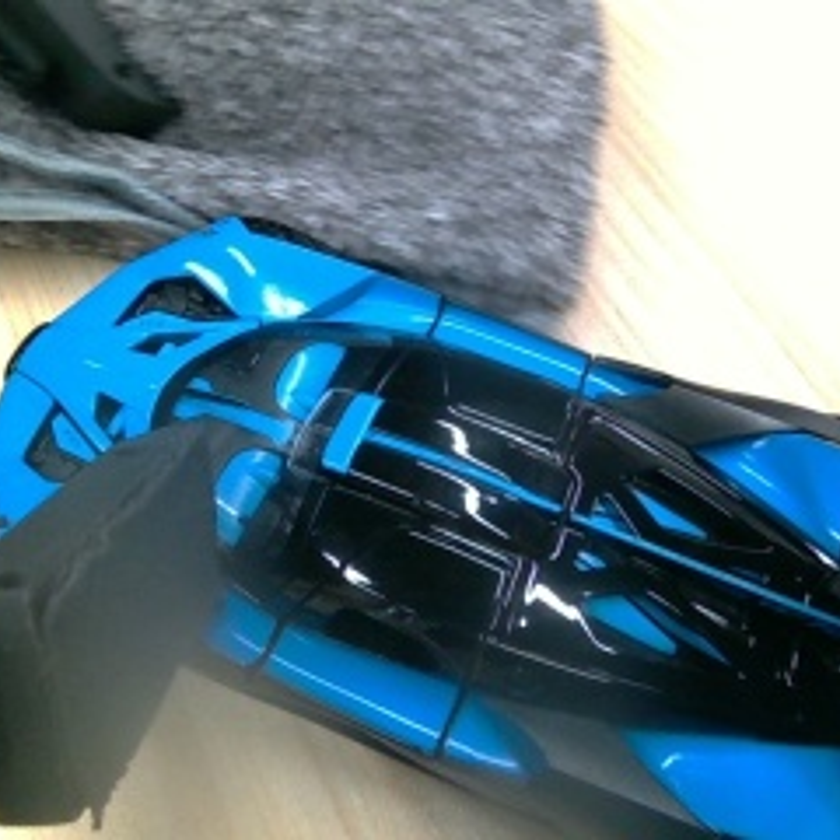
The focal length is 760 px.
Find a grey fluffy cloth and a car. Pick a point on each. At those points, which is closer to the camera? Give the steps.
Grey fluffy cloth: at (386, 127), depth ~ 14.7 cm
Car: at (530, 526), depth ~ 9.8 cm
Compare the depths: 9.8 < 14.7
Closer: car
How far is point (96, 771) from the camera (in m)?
0.066
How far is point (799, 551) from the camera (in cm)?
9.8
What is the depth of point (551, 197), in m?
0.150
